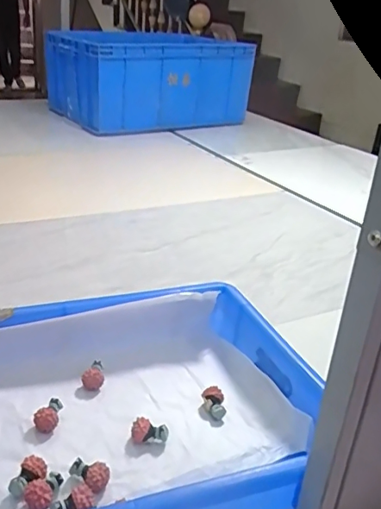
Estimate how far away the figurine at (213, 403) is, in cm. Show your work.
Opposite edges: (210, 386), (219, 421)
Real size ≈ 3.2 cm
Size in pixels = sqrt((219 - 210)^2 + (421 - 386)^2) = 36 px
Focal length ≈ 510 px
Distance = focal length * real size / size in pixels = 510 * 3.2 / 36 = 45.3 cm
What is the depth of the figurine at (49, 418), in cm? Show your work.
Opposite edges: (36, 428), (62, 405)
Real size ≈ 3.0 cm
Size in pixels = sqrt((62 - 36)^2 + (428 - 405)^2) = 35 px
Distance = focal length * real size / size in pixels = 510 * 3.0 / 35 = 43.7 cm
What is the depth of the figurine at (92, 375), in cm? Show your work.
Opposite edges: (94, 360), (94, 391)
Real size ≈ 2.9 cm
Size in pixels = 391 - 360 = 31 px
Distance = focal length * real size / size in pixels = 510 * 2.9 / 31 = 47.7 cm
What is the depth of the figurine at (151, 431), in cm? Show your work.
Opposite edges: (131, 430), (168, 430)
Real size ≈ 3.0 cm
Size in pixels = 168 - 131 = 37 px
Distance = focal length * real size / size in pixels = 510 * 3.0 / 37 = 41.4 cm
